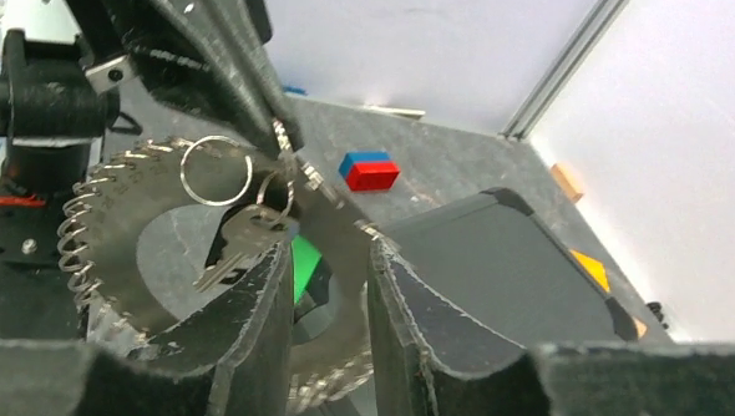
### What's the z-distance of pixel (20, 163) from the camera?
Around 43.0 cm

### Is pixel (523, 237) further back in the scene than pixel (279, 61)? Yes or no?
No

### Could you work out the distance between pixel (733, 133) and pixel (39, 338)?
Around 81.1 cm

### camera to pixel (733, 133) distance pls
Around 71.7 cm

